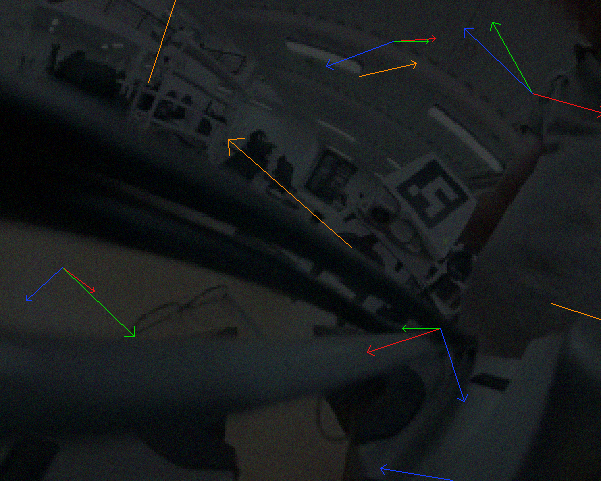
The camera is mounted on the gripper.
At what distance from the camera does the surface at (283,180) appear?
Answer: About 3.22m from the camera.
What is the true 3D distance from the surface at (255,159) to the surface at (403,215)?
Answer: 1.45m or so.
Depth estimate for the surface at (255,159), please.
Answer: Estimated at 1.40m.
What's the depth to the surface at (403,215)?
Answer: I'd estimate 0.18m.
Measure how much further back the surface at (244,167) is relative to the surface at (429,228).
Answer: Around 1.22m, I think.
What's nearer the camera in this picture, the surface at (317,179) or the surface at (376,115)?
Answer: Should be the surface at (376,115).
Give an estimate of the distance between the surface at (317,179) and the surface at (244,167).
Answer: roughly 3.91m
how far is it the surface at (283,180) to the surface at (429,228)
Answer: About 3.26m, straight-line.
